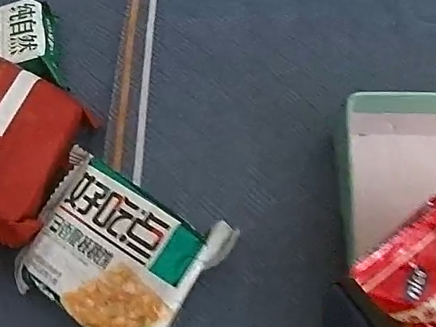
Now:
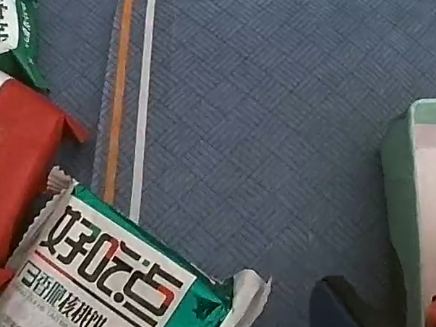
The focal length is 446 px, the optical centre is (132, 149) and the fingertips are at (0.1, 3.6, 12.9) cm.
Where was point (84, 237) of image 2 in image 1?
[97, 195]
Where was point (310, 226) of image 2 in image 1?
[270, 190]
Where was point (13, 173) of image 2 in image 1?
[43, 149]
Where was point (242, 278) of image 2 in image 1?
[216, 227]
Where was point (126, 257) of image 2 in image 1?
[128, 208]
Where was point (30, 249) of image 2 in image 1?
[56, 205]
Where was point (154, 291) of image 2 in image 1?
[149, 232]
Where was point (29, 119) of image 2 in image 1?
[55, 109]
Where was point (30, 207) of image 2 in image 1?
[56, 174]
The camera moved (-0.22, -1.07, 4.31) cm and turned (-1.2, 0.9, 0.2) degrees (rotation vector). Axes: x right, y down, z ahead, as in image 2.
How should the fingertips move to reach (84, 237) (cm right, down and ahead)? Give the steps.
Same point in image 1: (97, 195)
Lens distortion: small
Corrected for the turn = (97, 195) rotated by (1.2, -0.9, -0.2) degrees = (90, 186)
Shift in y = 186 − 237 = -51 px
Pixels from centre = 186 − 149 = 37 px
Depth = (focal length × move down − pixels from centre × move ahead) ÷ shift = (446 × (-1.07) − 37 × 4.31) ÷ (-51) = (-477.22 − 159.47) ÷ (-51) = -636.69 ÷ (-51) = 12.5 cm
Right of the camera = (x − centre x) × depth ÷ focal length = (84 − 132) × 12.5 ÷ 446 = -1.3 cm
Down from the camera = (y − centre y) × depth ÷ focal length = (237 − 149) × 12.5 ÷ 446 = 2.5 cm
Offset = (right, down, depth) − fingertips = (-1.3, 2.5, 12.5) − (0.1, 3.6, 12.9) = (-1.4, -1.1, -0.4) cm
Between the fingers? maybe
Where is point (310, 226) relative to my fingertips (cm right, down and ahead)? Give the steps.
Same point in image 1: (270, 190)
Lens distortion: too large to triangulate
Depth by eye ≈ 13.2 cm
Right of the camera ≈ 5.7 cm
Down from the camera ≈ 2.5 cm
Offset = (right, down, depth) − fingertips = (5.7, 2.5, 13.2) − (0.1, 3.6, 12.9) = (5.6, -1.1, 0.3) cm
Between the fingers? no
